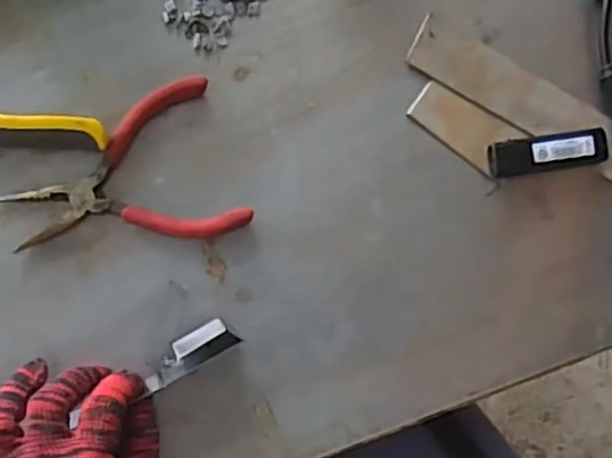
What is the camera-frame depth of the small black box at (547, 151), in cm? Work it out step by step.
Edges: (488, 162), (608, 147)
True size across the line of sight ≈ 8.1 cm
Size in the image = √((608 - 488)² + (162 - 147)²) = 121 px
Focal length ≈ 720 px
Distance from the camera = focal length · true size / size in the image = 720 · 8.1 / 121 = 48.2 cm
